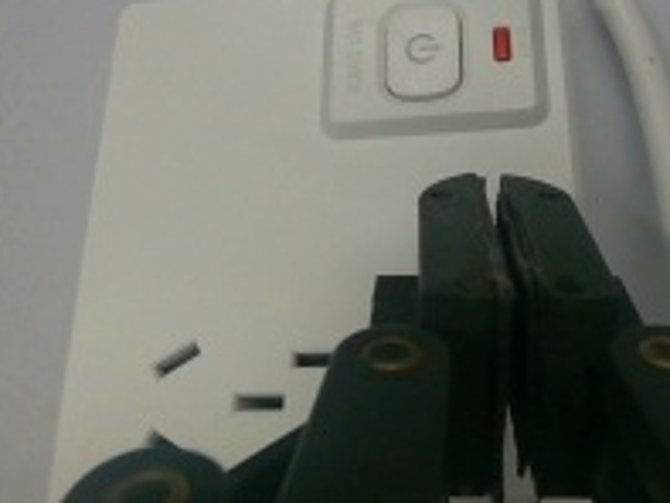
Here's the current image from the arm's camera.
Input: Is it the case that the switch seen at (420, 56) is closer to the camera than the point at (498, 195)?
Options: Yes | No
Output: No
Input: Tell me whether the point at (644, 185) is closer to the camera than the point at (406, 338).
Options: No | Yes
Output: No
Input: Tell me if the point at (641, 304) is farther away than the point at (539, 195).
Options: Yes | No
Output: Yes
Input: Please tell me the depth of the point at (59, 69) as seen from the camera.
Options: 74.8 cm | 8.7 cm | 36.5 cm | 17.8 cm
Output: 17.8 cm
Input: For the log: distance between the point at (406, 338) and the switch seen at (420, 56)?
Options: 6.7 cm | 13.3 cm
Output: 6.7 cm
